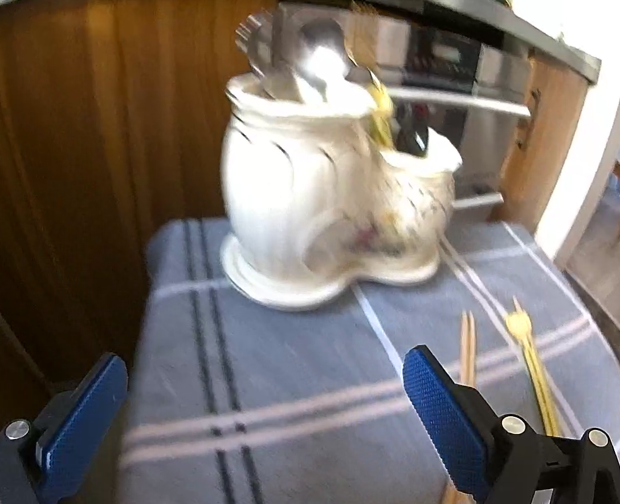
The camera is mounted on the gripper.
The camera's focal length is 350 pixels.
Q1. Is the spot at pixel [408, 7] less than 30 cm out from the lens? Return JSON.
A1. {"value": false}

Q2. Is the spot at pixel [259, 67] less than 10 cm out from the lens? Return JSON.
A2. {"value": false}

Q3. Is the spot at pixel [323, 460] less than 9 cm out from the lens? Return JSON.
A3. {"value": false}

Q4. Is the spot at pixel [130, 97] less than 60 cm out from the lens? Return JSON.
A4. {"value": true}

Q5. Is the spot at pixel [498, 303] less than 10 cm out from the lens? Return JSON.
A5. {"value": false}

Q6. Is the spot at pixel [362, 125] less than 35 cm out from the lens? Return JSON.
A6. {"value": true}

